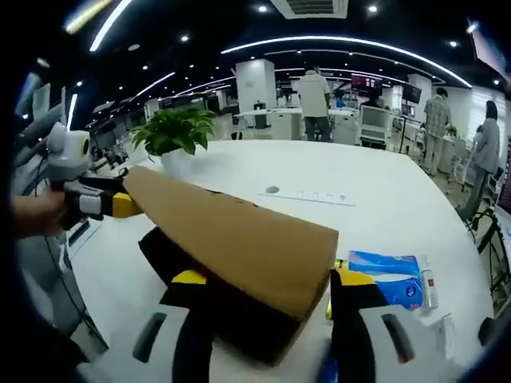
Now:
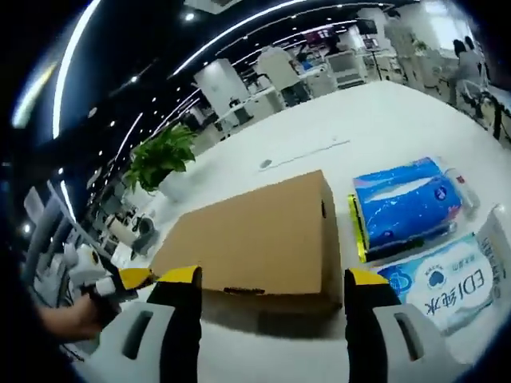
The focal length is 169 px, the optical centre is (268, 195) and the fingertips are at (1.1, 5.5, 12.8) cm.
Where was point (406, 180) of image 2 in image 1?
[390, 271]
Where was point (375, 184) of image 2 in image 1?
[366, 265]
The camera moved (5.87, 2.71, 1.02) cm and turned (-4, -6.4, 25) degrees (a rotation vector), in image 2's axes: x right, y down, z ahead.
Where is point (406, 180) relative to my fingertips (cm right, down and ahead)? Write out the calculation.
Same point in image 1: (390, 271)
Lens distortion: too large to triangulate
Depth by eye ≈ 15.3 cm
Right of the camera ≈ 16.7 cm
Down from the camera ≈ -1.7 cm
Offset = (right, down, depth) - fingertips = (16.7, -1.7, 15.3) - (1.1, 5.5, 12.8) = (15.6, -7.2, 2.5) cm
Would closing now pinch that exact spot? no
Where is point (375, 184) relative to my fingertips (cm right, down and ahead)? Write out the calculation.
Same point in image 1: (366, 265)
Lens distortion: too large to triangulate
Depth by eye ≈ 17.7 cm
Right of the camera ≈ 13.1 cm
Down from the camera ≈ -1.3 cm
Offset = (right, down, depth) - fingertips = (13.1, -1.3, 17.7) - (1.1, 5.5, 12.8) = (12.0, -6.8, 4.9) cm
Would closing now pinch that exact spot? no
